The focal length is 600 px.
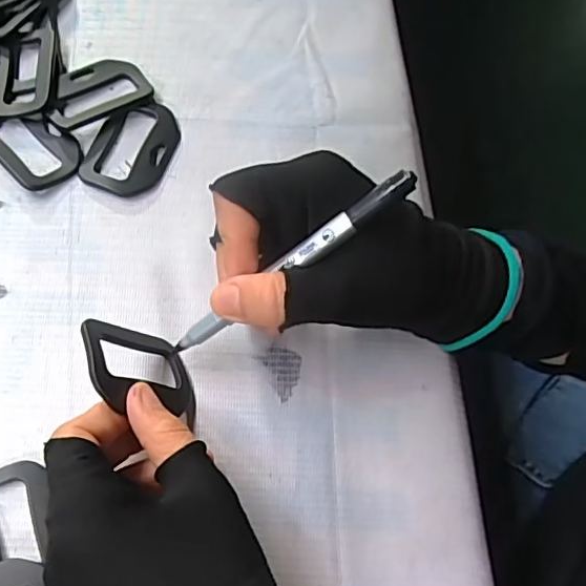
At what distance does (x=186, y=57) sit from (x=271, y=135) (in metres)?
0.074

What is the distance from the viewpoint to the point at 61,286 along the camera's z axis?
0.288 meters

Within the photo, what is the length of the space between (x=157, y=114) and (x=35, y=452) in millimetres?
194

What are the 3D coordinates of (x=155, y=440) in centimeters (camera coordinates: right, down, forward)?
(-5.2, 5.6, 21.8)

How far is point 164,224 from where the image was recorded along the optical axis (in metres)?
0.313

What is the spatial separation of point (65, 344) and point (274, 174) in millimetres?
126

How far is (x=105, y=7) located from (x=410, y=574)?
0.351 metres

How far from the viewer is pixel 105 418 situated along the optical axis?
222 millimetres

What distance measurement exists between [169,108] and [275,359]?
0.513ft

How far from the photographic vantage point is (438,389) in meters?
0.301

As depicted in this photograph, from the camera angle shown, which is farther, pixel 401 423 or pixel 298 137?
pixel 298 137

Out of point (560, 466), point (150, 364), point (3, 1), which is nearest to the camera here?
point (150, 364)

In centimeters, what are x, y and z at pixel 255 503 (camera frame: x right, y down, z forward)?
(-1.7, 9.3, 26.0)

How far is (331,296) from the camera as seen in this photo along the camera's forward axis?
0.820 ft

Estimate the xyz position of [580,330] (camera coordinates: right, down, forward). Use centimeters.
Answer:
(12.7, 1.9, 30.6)

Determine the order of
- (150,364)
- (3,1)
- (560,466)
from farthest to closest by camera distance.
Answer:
1. (560,466)
2. (3,1)
3. (150,364)

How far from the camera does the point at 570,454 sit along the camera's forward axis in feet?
1.478

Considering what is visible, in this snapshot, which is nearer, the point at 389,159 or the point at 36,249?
the point at 36,249

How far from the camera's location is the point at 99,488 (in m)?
0.187

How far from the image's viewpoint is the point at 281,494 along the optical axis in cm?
26.5

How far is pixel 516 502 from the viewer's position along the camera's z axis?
424 mm

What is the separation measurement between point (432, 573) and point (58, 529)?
162 millimetres

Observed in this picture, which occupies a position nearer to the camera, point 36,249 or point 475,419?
point 36,249
